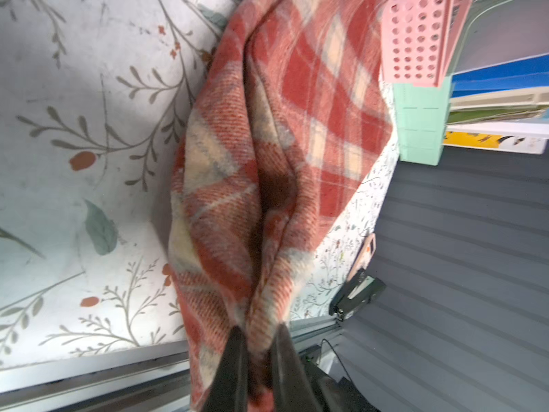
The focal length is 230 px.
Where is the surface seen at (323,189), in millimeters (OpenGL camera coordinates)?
(58, 19, -288)

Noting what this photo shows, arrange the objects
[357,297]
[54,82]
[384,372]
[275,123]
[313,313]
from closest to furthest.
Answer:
[54,82] < [275,123] < [313,313] < [357,297] < [384,372]

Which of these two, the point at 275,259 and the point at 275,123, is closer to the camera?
the point at 275,259

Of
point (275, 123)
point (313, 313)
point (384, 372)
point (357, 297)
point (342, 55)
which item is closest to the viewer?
point (275, 123)

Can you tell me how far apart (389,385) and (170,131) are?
28.39 inches

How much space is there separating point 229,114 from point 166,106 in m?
0.038

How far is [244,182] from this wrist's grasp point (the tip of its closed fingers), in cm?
6.4

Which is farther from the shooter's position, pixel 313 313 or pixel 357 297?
pixel 357 297

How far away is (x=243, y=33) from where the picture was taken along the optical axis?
135 mm

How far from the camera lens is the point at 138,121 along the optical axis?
11.4cm

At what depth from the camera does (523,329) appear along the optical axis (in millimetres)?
516

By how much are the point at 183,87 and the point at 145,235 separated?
0.276 ft

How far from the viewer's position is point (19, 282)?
90 mm

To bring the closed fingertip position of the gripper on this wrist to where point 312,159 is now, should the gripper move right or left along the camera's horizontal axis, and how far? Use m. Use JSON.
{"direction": "right", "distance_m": 0.047}

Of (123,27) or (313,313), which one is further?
(313,313)

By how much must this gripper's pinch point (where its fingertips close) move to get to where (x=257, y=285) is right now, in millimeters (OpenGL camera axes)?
(1, 19, -1)

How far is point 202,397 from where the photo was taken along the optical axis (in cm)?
12.9

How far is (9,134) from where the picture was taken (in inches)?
3.09

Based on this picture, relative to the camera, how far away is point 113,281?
12.2cm

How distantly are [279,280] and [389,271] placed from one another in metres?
0.650

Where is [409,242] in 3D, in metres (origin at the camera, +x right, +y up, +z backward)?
(0.357, -0.092, -0.652)

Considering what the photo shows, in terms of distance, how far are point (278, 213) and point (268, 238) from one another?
0.014 meters

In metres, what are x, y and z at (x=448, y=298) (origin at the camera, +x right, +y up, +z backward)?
(0.407, -0.205, -0.582)

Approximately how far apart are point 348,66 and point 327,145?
9.0cm

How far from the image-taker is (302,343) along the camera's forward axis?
41.4 centimetres

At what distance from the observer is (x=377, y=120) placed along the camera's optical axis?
356 mm

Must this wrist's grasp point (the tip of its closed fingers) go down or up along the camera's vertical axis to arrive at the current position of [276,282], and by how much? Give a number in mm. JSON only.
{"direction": "up", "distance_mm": 21}
